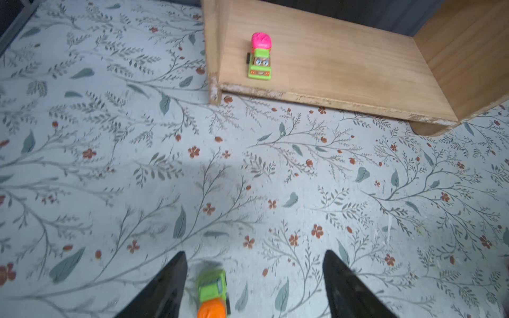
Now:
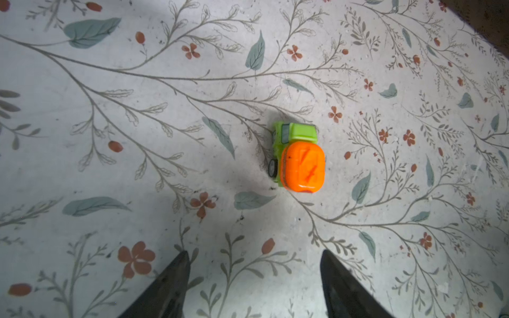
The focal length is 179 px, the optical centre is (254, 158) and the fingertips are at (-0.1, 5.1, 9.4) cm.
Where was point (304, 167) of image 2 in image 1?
out of view
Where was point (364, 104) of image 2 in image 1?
[272, 222]
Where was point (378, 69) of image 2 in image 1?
[278, 187]
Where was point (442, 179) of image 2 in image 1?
[357, 254]
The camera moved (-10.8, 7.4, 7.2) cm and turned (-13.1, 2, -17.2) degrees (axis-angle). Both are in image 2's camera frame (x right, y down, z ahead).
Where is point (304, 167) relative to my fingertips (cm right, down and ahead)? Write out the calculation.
Same point in image 1: out of view, so can't triangulate
Depth ~ 10.6 cm
Right of the camera = (x - centre x) * depth / focal length = (304 - 254) * 10.6 / 179 = 3.0 cm
Down from the camera = (y - centre y) * depth / focal length = (167 - 158) * 10.6 / 179 = 0.5 cm
Offset = (right, down, depth) - fingertips = (3.0, 0.5, 10.6) - (-0.1, 5.1, 9.4) = (3.1, -4.6, 1.2) cm
Would closing now pinch that exact spot? no
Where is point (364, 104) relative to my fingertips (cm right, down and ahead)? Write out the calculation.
Same point in image 1: (272, 222)
Lens distortion: small
Without the rotation = (272, 222) rotated by (13.1, -2, 17.2) degrees = (252, 181)
Parallax in x = 252 - 364 = -112 px
Pixels from centre = 252 - 254 = -2 px
Depth = (focal length * move right - pixels from centre * move ahead) / parallax = (179 * (-10.8) - (-2) * 7.2) / (-112) = (-1933.2 - (-14.4)) / (-112) = -1918.8 / (-112) = 17.1 cm
Right of the camera ~ 10.5 cm
Down from the camera ~ -4.8 cm
Offset = (right, down, depth) - fingertips = (10.5, -4.8, 17.1) - (-0.1, 5.1, 9.4) = (10.6, -9.9, 7.7) cm
Would closing now pinch that exact spot? no
